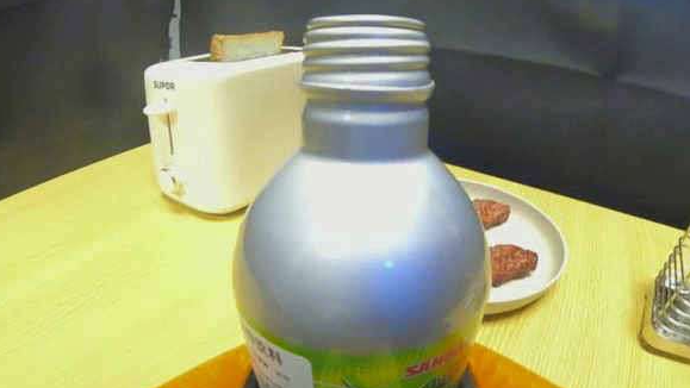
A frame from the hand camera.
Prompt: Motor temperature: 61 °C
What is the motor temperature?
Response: The motor temperature is 61 °C.

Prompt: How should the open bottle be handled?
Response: Keep it upright to avoid spills.

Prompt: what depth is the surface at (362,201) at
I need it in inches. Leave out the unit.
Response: 3.0

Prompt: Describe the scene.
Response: A silver bottle with a threaded neck fills the middle of the view, above a light wooden table. Behind it are a white toaster with a slice of bread sticking out and a white plate with brown pieces of food. A metal wire object sits at the right edge, and the background is dark.

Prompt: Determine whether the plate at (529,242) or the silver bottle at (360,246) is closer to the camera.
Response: silver bottle

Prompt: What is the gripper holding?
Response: It appears to be holding a silver bottle with no cap, between orange parts at the bottom edge.

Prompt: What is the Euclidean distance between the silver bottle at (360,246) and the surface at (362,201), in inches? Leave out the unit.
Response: 0.4

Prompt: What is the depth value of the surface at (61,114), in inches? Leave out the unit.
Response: 28.2

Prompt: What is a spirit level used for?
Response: It is used to check whether a surface is level or upright.

